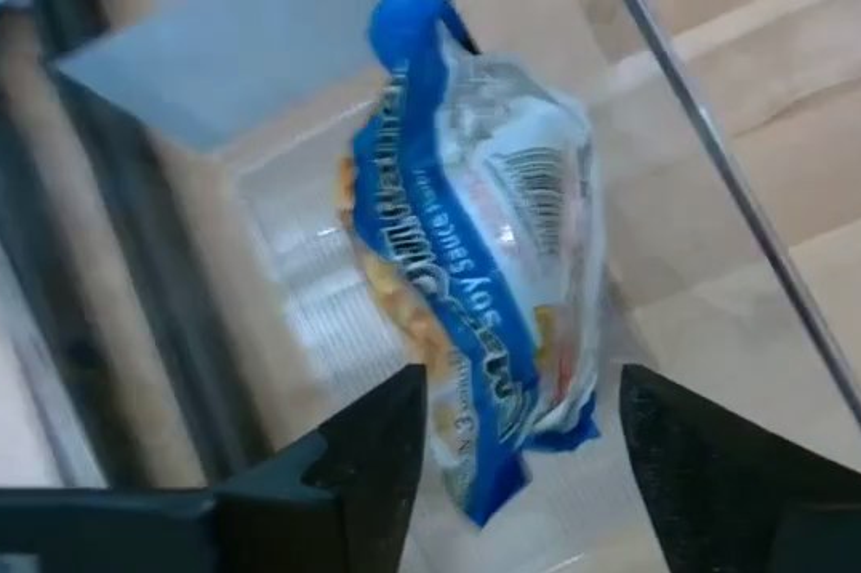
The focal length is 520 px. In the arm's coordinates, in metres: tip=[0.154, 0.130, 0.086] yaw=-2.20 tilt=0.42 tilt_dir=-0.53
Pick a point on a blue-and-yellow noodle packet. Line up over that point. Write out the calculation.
Blue-and-yellow noodle packet: pixel (469, 240)
Going straight down, the gripper lands at: (521, 383)
Error right in the picture ~ -0.011 m
Error up in the picture ~ 0.030 m
Picture right, in the arm's axes = (cos(yaw), sin(yaw)) = (cos(-2.20), sin(-2.20)) = (-0.589, -0.808)
Picture up, in the arm's axes = (-sin(yaw), cos(yaw)) = (0.808, -0.589)
Move = error right * picture right + error up * picture up = -0.011 * (-0.589, -0.808) + 0.030 * (0.808, -0.589) = (0.031, -0.009) m
Target = tip + move = (0.154, 0.130) + (0.031, -0.009) = (0.185, 0.121) m
Distance to move = sqrt(0.031**2 + (-0.009)**2) = 0.032 m
Lined up before the move (within 0.02 m)? 0.032 >= 0.02, so no
